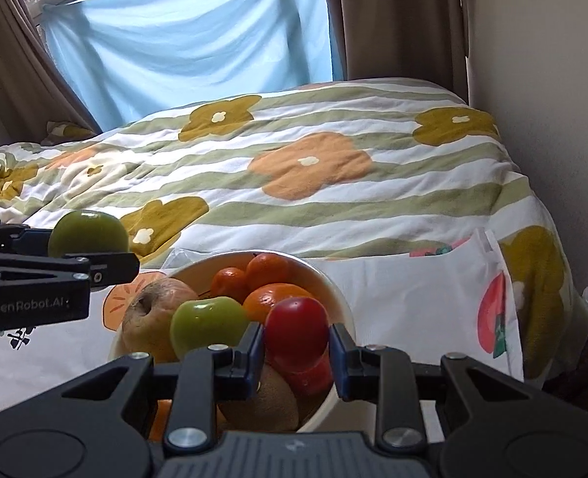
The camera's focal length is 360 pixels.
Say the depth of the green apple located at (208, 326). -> 8.7 in
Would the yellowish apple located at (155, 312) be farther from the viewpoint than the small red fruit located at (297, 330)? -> yes
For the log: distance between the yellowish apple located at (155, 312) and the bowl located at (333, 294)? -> 5.4 in
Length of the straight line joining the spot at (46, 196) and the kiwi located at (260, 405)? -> 46.7 in
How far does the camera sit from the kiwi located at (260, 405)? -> 8.6 in
